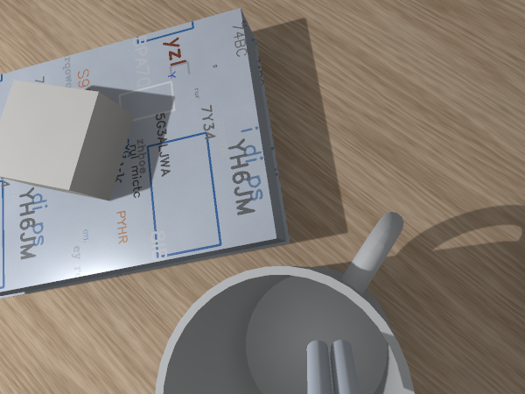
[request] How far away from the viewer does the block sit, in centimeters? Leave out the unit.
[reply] 17.9
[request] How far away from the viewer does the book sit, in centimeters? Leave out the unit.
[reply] 19.8
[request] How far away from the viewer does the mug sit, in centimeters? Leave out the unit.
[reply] 20.5
